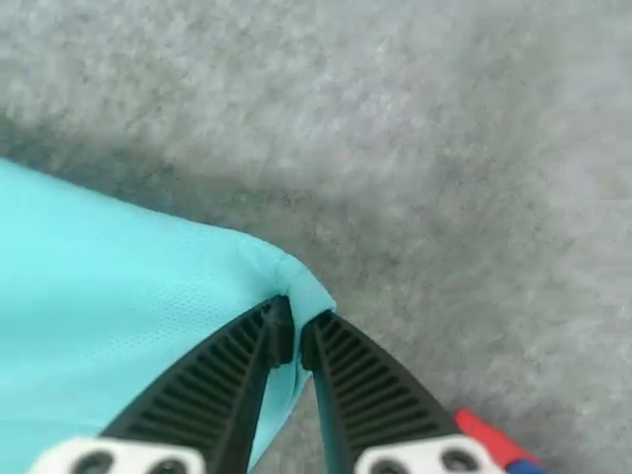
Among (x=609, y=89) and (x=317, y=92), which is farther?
(x=609, y=89)

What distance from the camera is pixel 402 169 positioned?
8.02 inches

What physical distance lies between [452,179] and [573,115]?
0.244 feet

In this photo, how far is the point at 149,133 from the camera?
0.580ft

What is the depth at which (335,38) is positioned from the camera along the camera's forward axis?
7.56 inches

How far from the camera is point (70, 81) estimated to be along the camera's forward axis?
16.9cm

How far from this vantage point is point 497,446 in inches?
7.87

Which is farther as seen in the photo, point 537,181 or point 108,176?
point 537,181

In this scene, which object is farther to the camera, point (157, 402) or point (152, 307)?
point (152, 307)

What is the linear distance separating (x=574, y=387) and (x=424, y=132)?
6.24 inches

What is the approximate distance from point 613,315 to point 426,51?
17.2 centimetres

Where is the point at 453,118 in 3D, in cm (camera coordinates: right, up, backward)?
(6.0, 5.6, -20.8)

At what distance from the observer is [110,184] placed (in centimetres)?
17.5

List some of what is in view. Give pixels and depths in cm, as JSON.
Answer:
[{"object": "teal shirt", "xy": [119, 336], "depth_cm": 14.6}]

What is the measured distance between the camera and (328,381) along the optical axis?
0.098 metres

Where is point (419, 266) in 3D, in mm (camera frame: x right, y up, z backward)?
(44, -13, -209)

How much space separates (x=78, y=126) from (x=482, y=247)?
0.601 ft

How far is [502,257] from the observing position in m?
0.221
